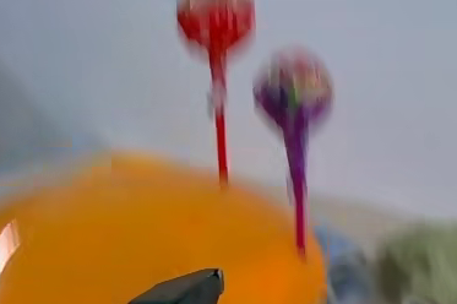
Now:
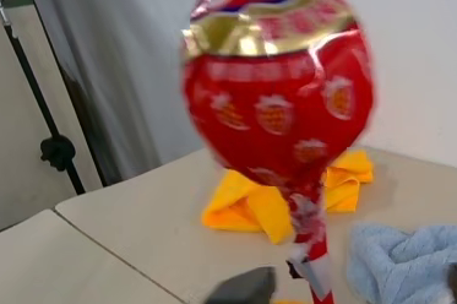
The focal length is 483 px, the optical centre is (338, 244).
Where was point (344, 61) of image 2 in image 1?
moved
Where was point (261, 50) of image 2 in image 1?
moved
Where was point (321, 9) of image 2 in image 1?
moved
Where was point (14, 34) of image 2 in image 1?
out of view
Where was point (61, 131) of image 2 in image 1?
out of view
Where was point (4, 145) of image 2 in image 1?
out of view
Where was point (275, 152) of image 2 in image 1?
moved
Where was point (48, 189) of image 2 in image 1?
out of view
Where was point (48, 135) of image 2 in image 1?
out of view
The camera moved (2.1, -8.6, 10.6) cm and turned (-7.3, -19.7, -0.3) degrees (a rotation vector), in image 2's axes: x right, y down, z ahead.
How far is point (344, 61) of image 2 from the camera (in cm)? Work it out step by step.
Same point in image 1: it moved, so can't triangulate
Depth by eye ≈ 8.7 cm
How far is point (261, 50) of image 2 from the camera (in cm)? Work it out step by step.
Same point in image 1: it moved, so can't triangulate
Depth by eye ≈ 8.3 cm
